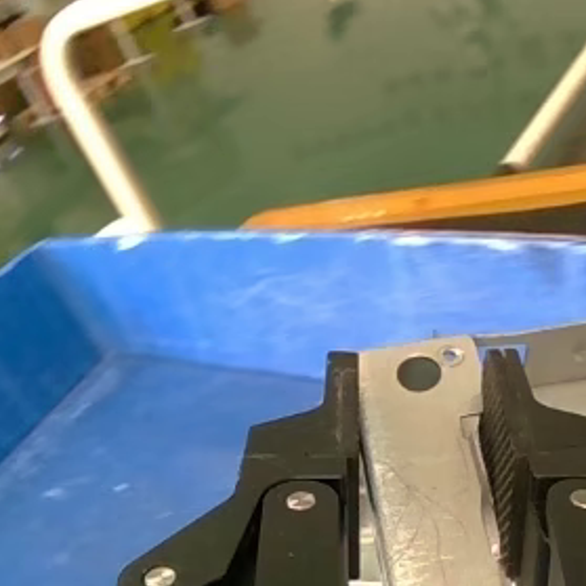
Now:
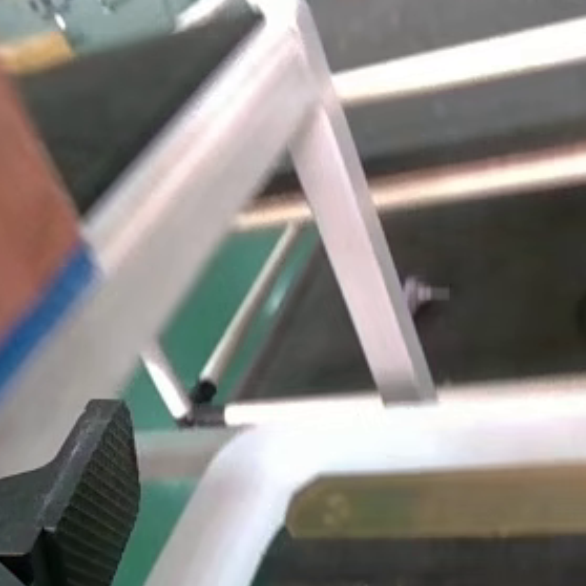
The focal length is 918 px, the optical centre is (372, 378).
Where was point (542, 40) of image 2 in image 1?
out of view
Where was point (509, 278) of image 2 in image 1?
out of view
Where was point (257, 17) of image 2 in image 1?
out of view
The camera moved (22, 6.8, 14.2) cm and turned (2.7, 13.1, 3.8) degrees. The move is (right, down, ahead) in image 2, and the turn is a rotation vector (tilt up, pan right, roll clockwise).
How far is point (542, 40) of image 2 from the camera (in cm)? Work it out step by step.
In image 1: out of view, so can't triangulate
Depth: about 76.8 cm
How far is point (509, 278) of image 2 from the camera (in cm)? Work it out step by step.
In image 1: out of view, so can't triangulate
Depth: about 127.5 cm
